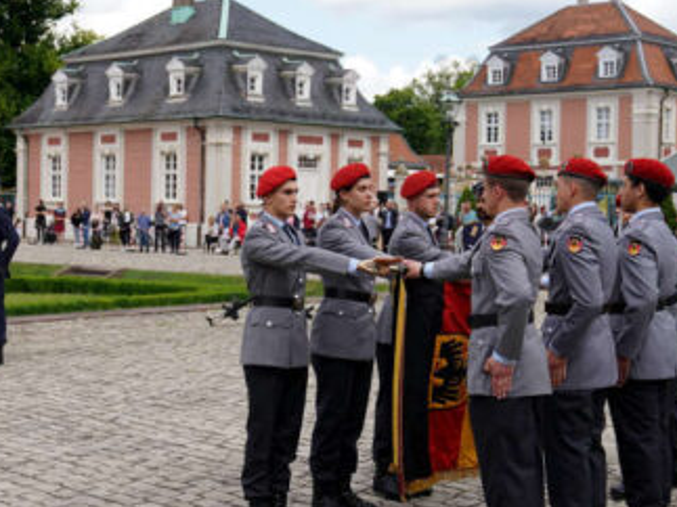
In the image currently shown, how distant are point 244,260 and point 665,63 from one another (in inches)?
2205

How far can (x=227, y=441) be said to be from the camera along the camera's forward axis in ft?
29.4

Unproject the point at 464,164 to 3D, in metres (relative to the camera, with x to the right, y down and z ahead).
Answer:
(6.31, -4.48, 63.23)

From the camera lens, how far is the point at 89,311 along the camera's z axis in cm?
1765

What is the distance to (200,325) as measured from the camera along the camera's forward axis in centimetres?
1700

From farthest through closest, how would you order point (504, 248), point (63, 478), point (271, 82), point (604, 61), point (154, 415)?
1. point (604, 61)
2. point (271, 82)
3. point (154, 415)
4. point (63, 478)
5. point (504, 248)

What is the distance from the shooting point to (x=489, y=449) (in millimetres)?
5563

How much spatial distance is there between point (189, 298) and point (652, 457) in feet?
45.0

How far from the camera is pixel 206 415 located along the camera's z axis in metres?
9.98

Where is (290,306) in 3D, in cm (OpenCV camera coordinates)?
(-25, 28, 646)

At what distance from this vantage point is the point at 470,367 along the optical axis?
5.69m

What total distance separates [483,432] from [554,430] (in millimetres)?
550

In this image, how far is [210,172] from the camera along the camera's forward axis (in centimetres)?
4410

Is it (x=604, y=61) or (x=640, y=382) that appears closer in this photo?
(x=640, y=382)

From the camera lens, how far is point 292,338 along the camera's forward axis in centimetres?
638

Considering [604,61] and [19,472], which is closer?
[19,472]

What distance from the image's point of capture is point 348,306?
6843mm

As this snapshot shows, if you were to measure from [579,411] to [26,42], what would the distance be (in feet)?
153

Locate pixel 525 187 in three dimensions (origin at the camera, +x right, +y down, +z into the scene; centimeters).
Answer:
(84, -30, 569)

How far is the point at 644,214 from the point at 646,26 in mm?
57466

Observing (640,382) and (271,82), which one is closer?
(640,382)

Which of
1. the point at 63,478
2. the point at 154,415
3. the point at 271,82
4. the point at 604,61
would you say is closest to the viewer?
the point at 63,478

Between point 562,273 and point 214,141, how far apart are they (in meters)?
38.5
